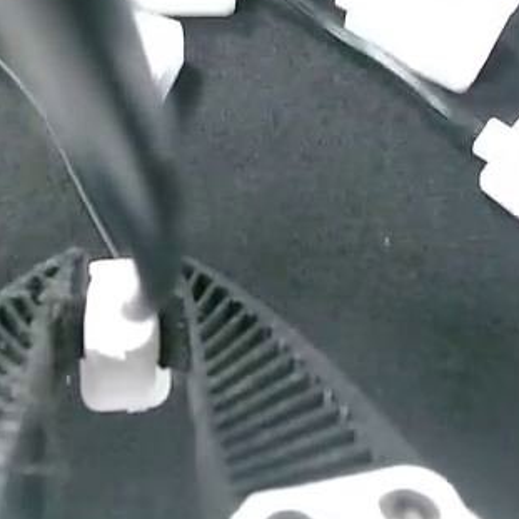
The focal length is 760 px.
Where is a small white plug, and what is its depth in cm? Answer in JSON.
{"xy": [119, 372], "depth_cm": 12.1}
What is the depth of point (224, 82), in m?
0.270
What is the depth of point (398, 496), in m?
0.079
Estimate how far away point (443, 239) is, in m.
0.240
